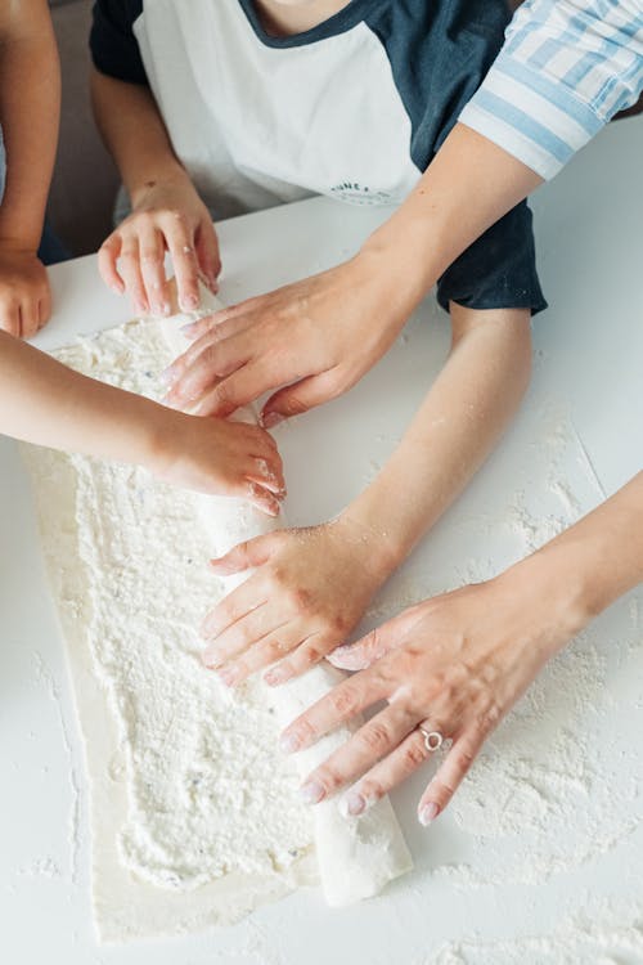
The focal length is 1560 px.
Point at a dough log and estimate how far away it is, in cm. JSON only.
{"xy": [335, 835], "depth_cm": 87.2}
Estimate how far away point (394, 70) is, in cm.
105.5
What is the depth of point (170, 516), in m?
0.997
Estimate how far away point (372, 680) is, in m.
0.911
